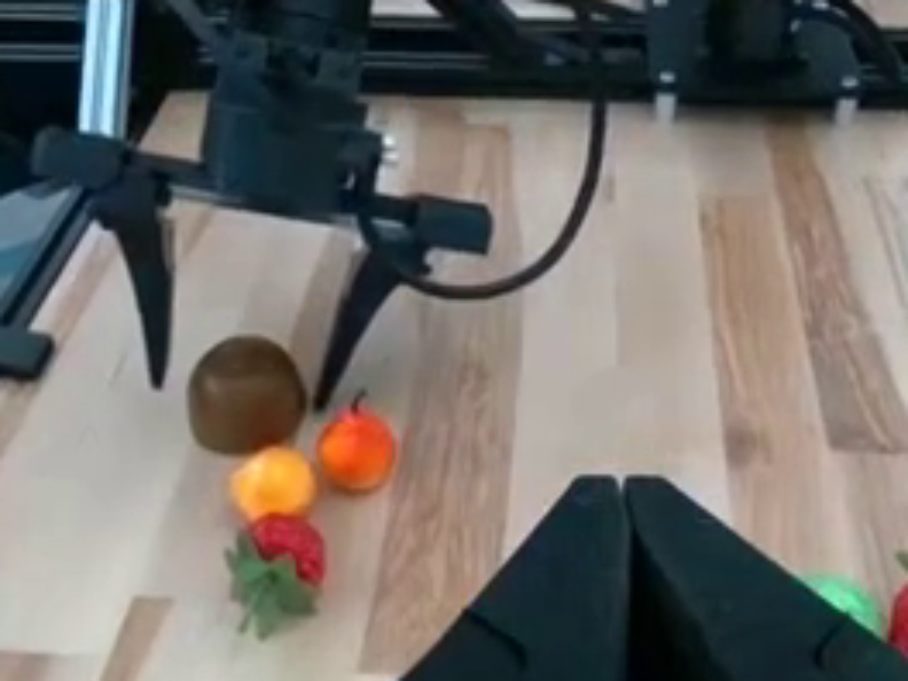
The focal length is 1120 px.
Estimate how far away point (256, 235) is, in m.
0.582
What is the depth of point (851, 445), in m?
0.466
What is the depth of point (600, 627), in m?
0.073
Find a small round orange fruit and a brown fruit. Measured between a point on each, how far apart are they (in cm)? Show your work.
Small round orange fruit: pixel (276, 483), depth: about 41.6 cm
Brown fruit: pixel (245, 383), depth: about 45.3 cm
Offset across the image: about 4.1 cm
Depth offset = 45.3 - 41.6 = 3.7 cm
Total distance = sqrt(offset across the image^2 + depth offset^2) = sqrt(4.1^2 + 3.7^2) = 5.5 cm
